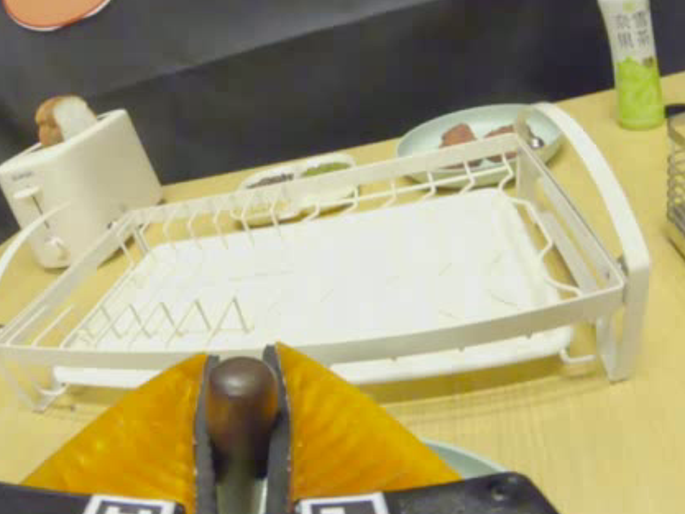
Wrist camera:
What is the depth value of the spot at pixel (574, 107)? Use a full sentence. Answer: The scene depth at the spot at pixel (574, 107) is 68.9 cm.
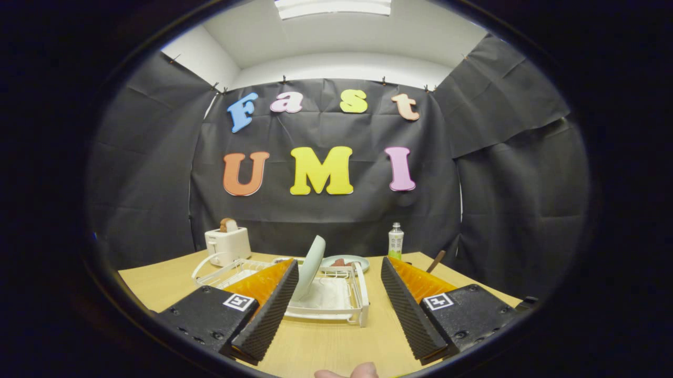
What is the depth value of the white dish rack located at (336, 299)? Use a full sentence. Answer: The scene depth at the white dish rack located at (336, 299) is 35.2 cm.
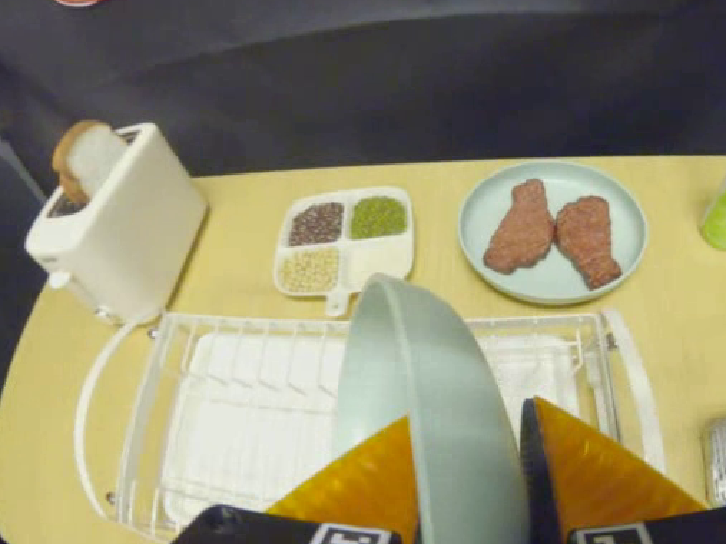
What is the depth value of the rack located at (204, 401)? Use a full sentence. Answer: The scene depth at the rack located at (204, 401) is 42.9 cm.
